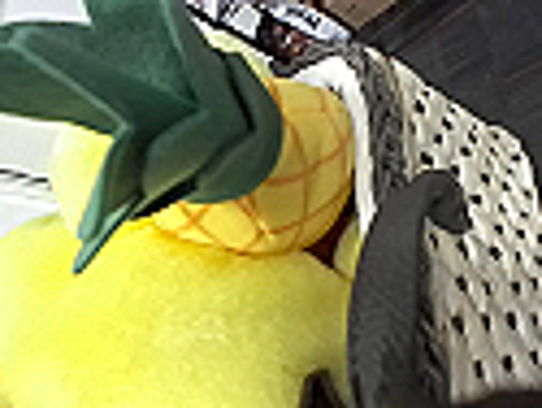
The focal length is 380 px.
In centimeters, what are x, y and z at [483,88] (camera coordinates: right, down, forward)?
(58.2, -31.4, 101.3)

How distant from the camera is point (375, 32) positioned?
4.600 ft

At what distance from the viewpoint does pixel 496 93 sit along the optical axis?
981mm

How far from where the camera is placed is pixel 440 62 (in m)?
1.141

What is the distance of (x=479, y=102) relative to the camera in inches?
39.92

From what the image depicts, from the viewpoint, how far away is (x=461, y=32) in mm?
1104

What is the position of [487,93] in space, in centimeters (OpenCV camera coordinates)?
(58.5, -29.8, 99.8)

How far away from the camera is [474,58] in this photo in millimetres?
1051

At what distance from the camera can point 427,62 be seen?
3.873 ft

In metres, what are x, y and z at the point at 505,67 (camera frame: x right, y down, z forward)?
(0.619, -0.360, 0.975)

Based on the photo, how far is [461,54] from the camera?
3.571 ft

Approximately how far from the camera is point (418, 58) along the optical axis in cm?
121.0
